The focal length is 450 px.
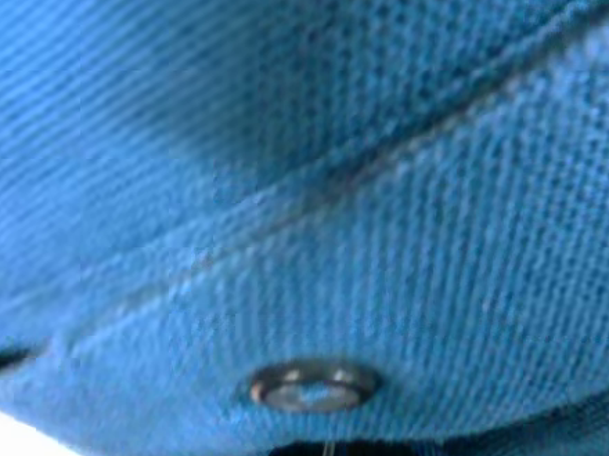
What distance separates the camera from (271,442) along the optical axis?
0.065 m

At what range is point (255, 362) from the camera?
0.057 m

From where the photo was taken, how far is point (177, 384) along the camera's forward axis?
6.1 centimetres

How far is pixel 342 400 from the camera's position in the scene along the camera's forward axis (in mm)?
57

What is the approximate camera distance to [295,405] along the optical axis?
5.8 cm

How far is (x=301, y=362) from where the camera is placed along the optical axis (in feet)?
0.186
